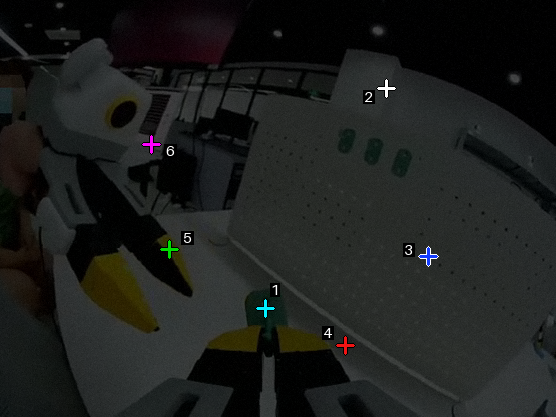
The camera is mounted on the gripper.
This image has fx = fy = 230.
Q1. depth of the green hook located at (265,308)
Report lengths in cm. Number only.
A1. 12.7

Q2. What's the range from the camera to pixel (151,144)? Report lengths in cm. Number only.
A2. 66.2

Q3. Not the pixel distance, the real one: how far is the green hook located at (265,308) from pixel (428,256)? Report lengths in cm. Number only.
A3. 29.1

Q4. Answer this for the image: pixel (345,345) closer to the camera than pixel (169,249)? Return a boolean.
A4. False

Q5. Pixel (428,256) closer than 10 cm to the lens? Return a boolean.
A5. False

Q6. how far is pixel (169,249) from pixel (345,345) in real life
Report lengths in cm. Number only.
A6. 34.9

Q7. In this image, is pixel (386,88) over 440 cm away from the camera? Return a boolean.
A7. False

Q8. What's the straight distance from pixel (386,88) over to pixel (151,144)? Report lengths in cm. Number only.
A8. 255.9

